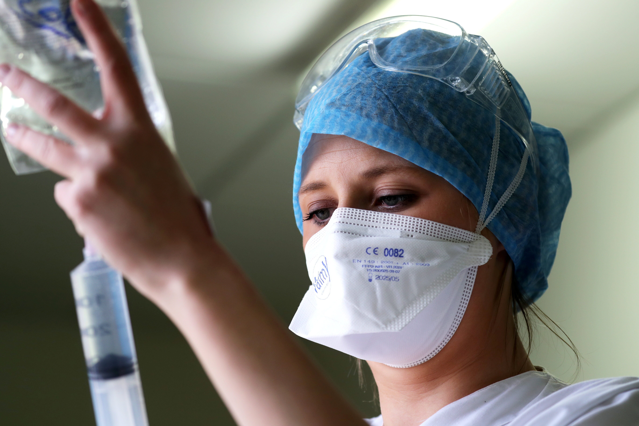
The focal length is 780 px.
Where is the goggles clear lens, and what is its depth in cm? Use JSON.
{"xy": [439, 65], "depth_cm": 64.1}
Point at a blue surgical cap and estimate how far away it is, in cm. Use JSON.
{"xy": [450, 148], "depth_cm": 60.9}
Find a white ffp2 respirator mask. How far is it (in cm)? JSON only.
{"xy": [387, 286], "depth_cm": 58.1}
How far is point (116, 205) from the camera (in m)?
0.36
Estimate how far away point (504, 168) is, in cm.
62.9
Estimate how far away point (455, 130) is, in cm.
61.9
